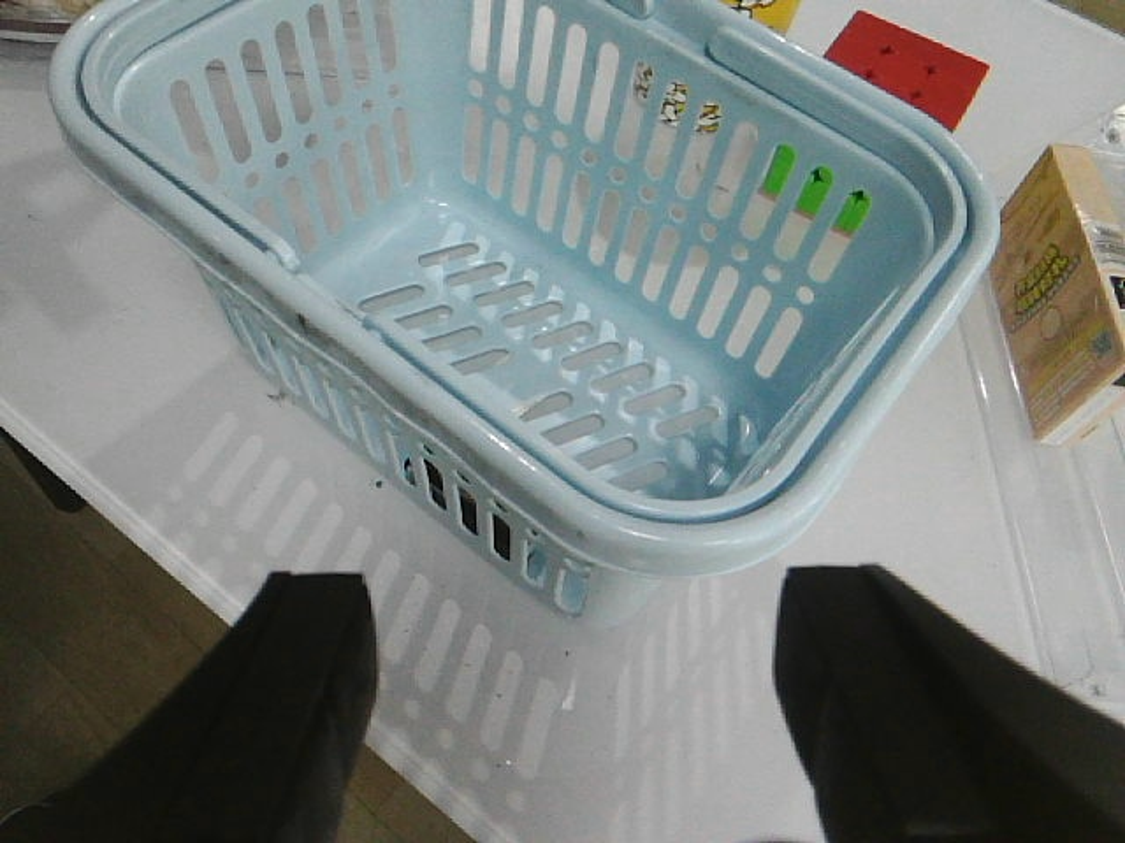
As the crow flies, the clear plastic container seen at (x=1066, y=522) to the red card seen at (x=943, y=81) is 26 cm.
